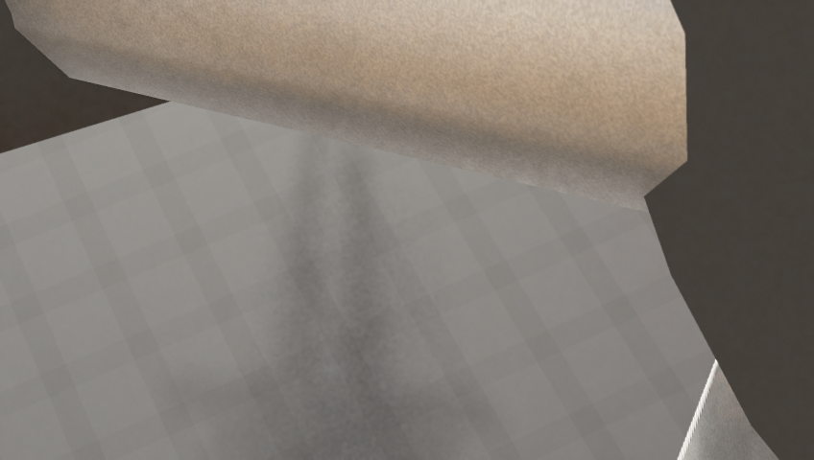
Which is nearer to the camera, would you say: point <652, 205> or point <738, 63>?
Point <738, 63>
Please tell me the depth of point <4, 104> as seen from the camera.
31.3 cm
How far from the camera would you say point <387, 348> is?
59.2 cm
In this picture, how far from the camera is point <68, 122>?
33.2 cm
